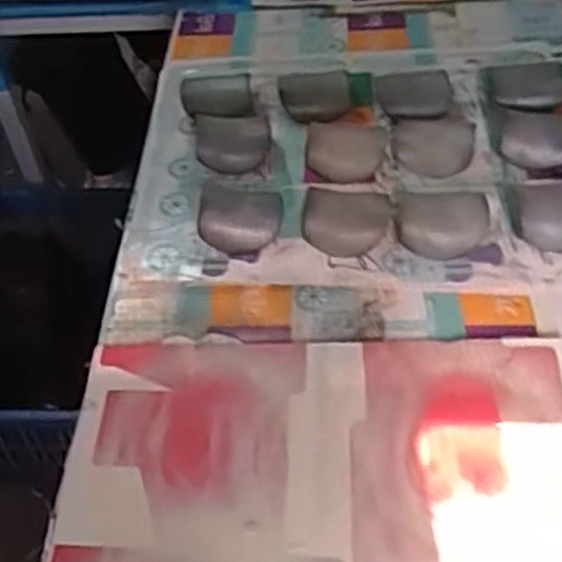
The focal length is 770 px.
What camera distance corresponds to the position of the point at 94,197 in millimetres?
1595

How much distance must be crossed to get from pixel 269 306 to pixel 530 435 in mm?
282

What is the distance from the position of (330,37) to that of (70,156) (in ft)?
3.263

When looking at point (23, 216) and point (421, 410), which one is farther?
point (23, 216)

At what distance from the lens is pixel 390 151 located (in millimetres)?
940

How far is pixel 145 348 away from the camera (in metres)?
0.794

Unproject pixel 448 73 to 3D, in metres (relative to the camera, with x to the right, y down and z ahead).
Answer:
(0.228, -0.285, 1.045)

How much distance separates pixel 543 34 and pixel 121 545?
90.3 centimetres

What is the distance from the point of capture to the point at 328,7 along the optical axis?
47.47 inches

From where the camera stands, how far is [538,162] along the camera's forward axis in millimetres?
923

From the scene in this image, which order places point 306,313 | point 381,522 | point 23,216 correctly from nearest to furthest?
1. point 381,522
2. point 306,313
3. point 23,216

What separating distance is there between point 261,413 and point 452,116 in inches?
18.92

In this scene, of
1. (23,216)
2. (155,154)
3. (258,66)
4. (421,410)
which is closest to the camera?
(421,410)

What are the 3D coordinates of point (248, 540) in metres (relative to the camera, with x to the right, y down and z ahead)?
(-0.028, 0.213, 0.657)

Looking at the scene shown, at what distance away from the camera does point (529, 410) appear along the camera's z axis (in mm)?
725

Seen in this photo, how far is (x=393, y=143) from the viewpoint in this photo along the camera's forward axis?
95.1 centimetres

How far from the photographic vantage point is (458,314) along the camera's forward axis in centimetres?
80.4

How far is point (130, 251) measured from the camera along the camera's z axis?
881 millimetres

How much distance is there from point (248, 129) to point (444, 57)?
321 mm

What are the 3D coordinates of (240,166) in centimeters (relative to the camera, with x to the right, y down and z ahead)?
(-5.2, -14.5, 95.3)

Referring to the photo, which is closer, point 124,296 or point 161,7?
point 124,296

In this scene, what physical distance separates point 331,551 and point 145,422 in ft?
0.690
